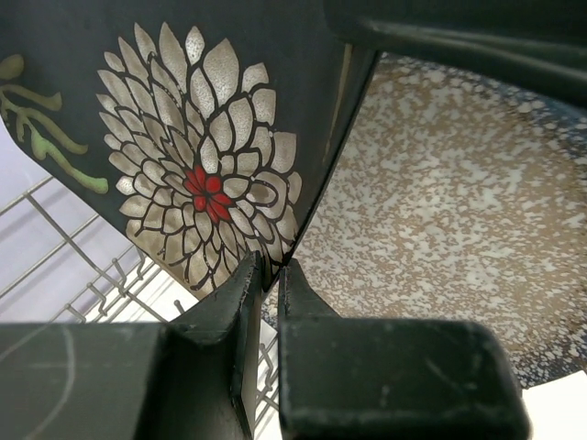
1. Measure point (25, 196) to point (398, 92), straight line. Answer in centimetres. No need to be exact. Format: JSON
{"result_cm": 32}
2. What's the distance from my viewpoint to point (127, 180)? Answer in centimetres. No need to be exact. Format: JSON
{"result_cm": 18}
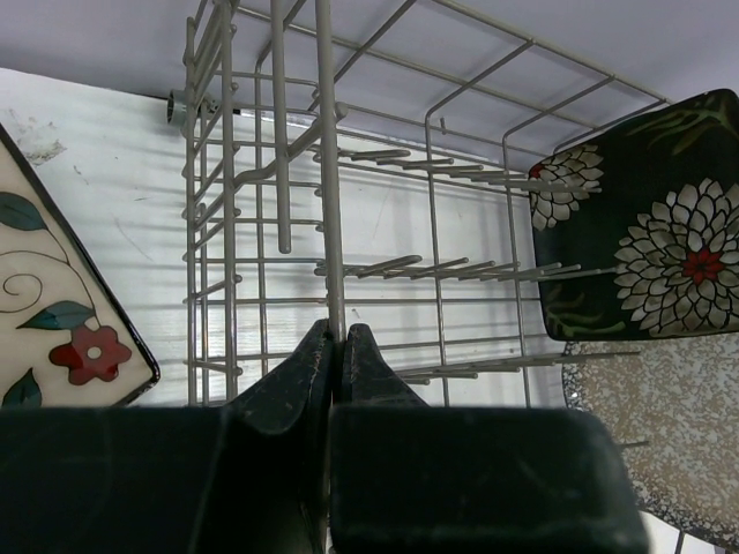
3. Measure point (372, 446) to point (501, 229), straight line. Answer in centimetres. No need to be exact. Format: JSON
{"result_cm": 52}
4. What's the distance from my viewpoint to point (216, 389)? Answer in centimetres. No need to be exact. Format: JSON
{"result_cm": 33}
